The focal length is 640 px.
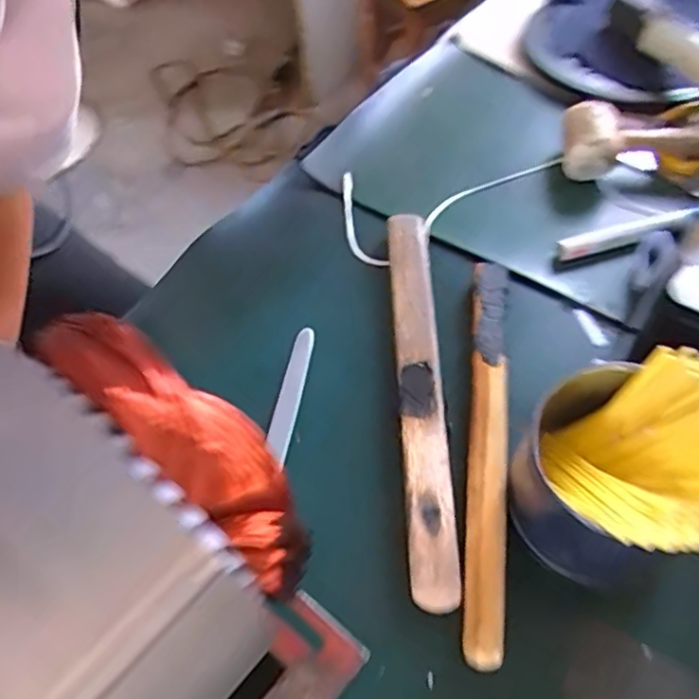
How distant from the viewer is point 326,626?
1.038ft

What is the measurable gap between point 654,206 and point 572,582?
31.3cm

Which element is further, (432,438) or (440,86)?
(440,86)

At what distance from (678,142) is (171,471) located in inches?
19.33

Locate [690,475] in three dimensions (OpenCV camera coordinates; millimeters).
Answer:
(160, 59, 302)

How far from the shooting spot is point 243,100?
1.802 meters

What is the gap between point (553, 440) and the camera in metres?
0.378

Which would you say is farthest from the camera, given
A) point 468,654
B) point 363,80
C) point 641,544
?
point 363,80

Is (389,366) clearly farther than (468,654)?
Yes

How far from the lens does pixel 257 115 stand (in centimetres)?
184.4

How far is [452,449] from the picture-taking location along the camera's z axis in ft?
1.265

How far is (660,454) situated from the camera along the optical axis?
0.317 meters

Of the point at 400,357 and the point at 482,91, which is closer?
the point at 400,357

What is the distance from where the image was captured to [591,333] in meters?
0.451

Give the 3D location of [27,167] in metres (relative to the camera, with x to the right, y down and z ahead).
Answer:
(-0.191, -0.108, 0.382)

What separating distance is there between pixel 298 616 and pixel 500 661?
0.345 ft

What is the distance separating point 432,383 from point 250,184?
1.450 m

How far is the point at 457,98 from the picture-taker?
63.5 cm

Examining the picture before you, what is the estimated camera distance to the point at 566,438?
37.3 cm

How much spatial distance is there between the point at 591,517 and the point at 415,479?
103 millimetres

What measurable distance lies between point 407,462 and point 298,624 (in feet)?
0.358

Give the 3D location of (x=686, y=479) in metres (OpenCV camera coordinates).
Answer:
(0.158, 0.061, 0.302)

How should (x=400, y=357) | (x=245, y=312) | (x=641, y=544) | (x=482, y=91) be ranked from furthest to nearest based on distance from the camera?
(x=482, y=91), (x=245, y=312), (x=400, y=357), (x=641, y=544)
